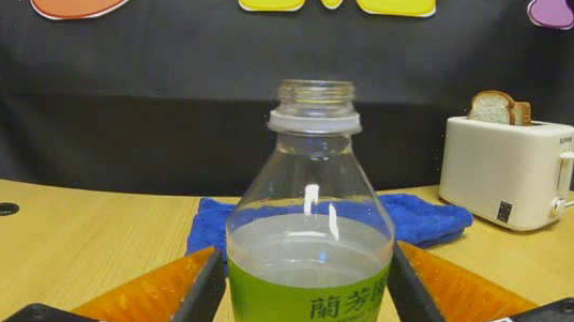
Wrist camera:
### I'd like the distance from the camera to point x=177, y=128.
47.7 centimetres.

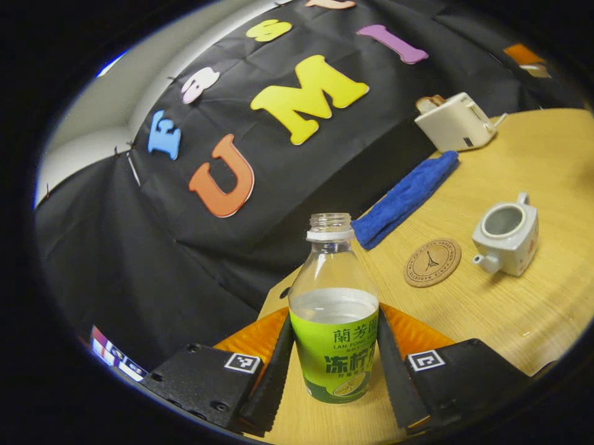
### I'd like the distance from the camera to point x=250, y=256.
68.5 centimetres.

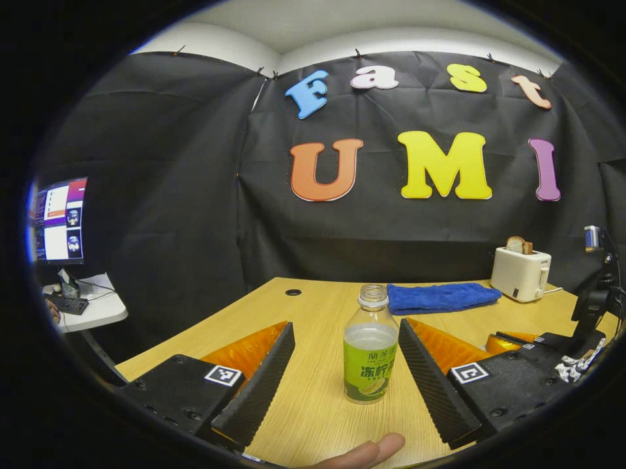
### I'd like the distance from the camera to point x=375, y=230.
63.4 centimetres.

